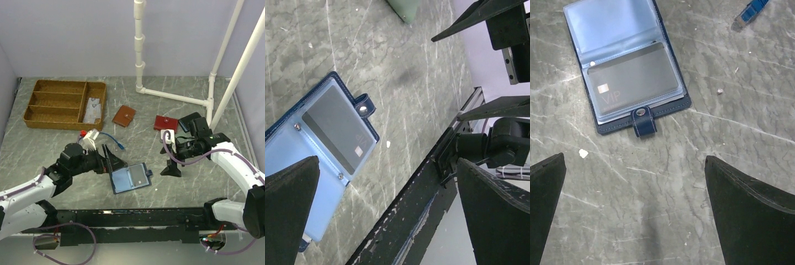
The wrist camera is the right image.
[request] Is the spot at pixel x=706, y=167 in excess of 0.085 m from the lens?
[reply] yes
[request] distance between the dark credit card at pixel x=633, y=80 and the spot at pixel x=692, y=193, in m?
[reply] 0.131 m
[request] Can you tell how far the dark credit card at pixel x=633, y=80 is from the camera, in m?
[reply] 0.248 m
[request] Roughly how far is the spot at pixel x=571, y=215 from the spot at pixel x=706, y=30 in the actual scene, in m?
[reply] 0.248 m
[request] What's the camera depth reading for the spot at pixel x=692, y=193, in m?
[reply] 0.248 m
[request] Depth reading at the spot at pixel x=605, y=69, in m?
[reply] 0.250 m
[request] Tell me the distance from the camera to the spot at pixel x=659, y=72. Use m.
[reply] 0.249 m
